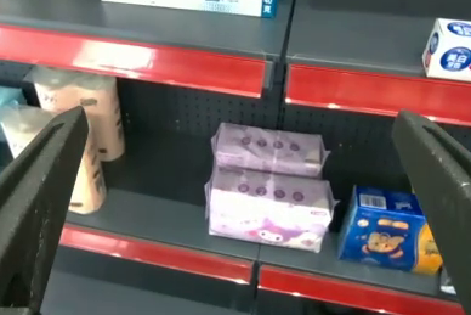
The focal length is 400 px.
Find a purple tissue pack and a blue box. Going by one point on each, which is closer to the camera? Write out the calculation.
Purple tissue pack: at (253, 148), depth ≈ 74.6 cm
Blue box: at (387, 240), depth ≈ 63.1 cm
Comparison: 63.1 < 74.6
Closer to the camera: blue box
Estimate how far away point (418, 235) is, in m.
0.614
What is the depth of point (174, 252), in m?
0.698
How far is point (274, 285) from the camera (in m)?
0.685
